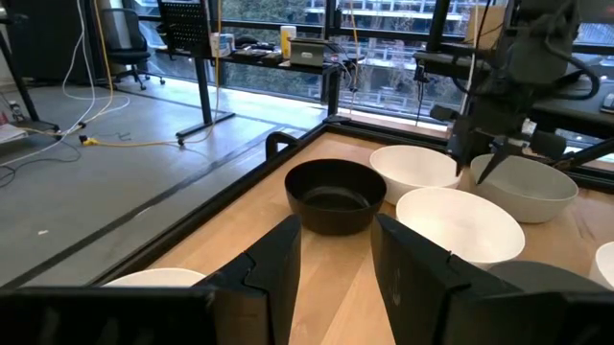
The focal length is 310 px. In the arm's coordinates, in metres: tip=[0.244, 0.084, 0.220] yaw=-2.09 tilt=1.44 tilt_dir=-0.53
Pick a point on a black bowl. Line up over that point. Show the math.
Black bowl: at (335, 192)
Going straight down, the gripper lands: below the picture
Offset right in the picture ~ 0.046 m
Offset up in the picture ~ 0.391 m
Picture right, in the arm's axes = (cos(yaw), sin(yaw)) = (cos(-2.09), sin(-2.09)) = (-0.496, -0.868)
Picture up, in the arm's axes = (-sin(yaw), cos(yaw)) = (0.868, -0.496)
Move = offset right * picture right + offset up * picture up = 0.046 * (-0.496, -0.868) + 0.391 * (0.868, -0.496) = (0.317, -0.234) m
New position = tip + move = (0.244, 0.084) + (0.317, -0.234) = (0.561, -0.150) m
Distance to move = sqrt(0.317**2 + (-0.234)**2) = 0.394 m
Already lined up (within 0.02 m)? 0.394 >= 0.02, so no
